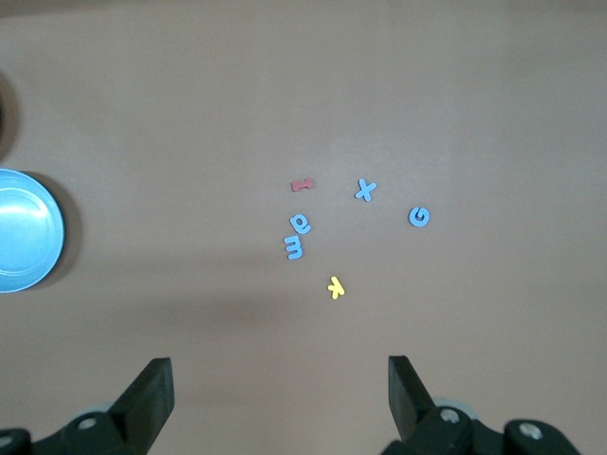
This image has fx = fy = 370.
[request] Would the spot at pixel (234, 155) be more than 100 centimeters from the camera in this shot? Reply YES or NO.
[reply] NO
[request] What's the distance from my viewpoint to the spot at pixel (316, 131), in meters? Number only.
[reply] 0.595
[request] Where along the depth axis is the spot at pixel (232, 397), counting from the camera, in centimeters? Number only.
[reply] 62.1
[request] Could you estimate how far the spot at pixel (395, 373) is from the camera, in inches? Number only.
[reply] 5.4
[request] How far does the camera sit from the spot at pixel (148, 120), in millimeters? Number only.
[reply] 595
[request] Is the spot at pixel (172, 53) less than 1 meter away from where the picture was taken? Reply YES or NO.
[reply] YES
